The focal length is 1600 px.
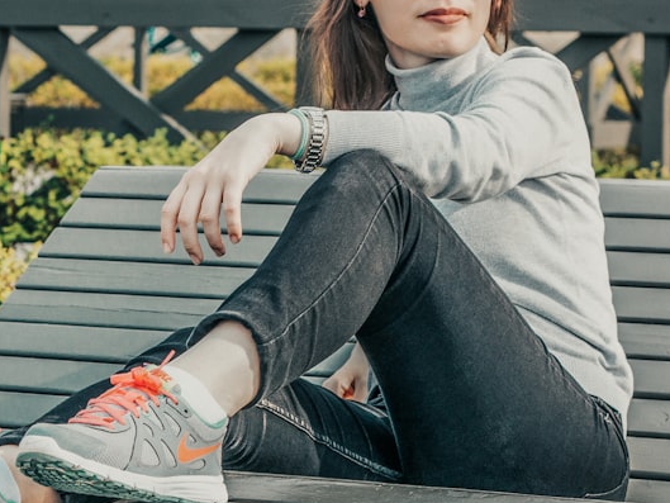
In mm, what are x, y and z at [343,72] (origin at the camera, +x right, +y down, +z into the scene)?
(17, -342, 3050)

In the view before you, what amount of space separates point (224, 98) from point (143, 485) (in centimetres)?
1222

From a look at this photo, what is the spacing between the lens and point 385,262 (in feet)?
7.56

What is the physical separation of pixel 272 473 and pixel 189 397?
0.37 metres

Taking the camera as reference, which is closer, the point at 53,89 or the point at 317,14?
the point at 317,14

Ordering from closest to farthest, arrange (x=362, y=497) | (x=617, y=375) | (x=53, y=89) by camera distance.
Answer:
(x=362, y=497), (x=617, y=375), (x=53, y=89)

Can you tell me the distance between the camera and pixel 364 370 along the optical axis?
2.96 m

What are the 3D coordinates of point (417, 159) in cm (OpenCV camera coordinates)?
(12, -14, 239)

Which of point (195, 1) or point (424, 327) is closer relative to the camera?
point (424, 327)

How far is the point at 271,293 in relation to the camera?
87.1 inches

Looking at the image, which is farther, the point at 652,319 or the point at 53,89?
the point at 53,89

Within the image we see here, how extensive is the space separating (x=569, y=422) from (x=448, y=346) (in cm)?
25

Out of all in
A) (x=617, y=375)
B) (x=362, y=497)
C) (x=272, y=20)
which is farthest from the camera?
(x=272, y=20)

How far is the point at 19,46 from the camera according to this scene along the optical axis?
85.5 feet

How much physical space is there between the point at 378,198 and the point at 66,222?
1.42 metres

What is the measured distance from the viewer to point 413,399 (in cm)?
249

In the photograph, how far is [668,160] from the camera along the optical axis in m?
6.74

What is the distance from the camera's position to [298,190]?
3503mm

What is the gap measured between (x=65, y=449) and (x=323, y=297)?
1.36ft

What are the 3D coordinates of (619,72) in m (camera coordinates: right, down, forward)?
(1.48, -0.93, 8.28)

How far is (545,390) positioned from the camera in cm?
248

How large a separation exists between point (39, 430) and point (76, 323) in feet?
3.86

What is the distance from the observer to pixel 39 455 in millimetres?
2087
